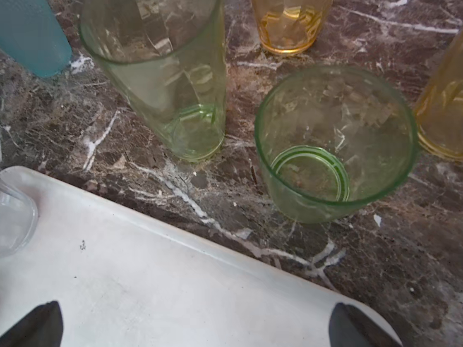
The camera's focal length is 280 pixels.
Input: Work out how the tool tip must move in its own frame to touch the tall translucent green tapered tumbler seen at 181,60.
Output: left: 0.7 cm; up: 6.6 cm; forward: 9.2 cm
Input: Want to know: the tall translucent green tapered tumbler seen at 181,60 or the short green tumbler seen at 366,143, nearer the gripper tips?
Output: tall translucent green tapered tumbler
